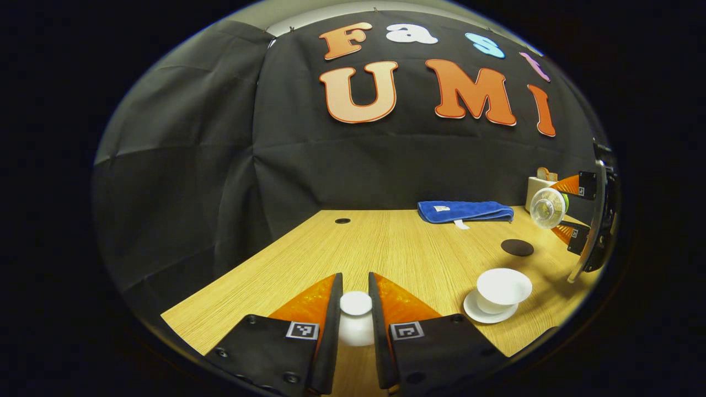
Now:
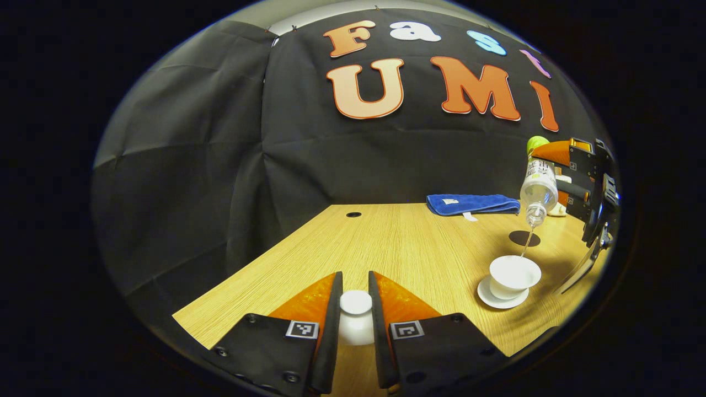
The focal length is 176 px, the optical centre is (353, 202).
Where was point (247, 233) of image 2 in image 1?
[235, 237]
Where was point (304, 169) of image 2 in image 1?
[294, 173]
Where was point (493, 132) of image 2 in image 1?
[488, 137]
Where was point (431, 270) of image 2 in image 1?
[417, 281]
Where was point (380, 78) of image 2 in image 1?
[373, 81]
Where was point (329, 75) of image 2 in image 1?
[322, 77]
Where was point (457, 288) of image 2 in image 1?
[443, 301]
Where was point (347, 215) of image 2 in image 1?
[336, 221]
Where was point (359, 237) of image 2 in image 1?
[345, 245]
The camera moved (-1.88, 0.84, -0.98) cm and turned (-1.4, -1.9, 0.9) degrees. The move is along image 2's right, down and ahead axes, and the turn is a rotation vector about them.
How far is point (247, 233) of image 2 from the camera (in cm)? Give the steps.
Match in image 1: (235, 237)
Lens distortion: too large to triangulate
Depth ≈ 57.6 cm
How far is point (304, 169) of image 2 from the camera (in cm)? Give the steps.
Match in image 1: (294, 173)
Lens distortion: small
Without the rotation = (294, 173) rotated by (1.4, 1.9, -0.9) degrees = (300, 170)
Shift in x = 300 − 304 = -4 px, too small to triangulate
Depth ≈ 71.6 cm
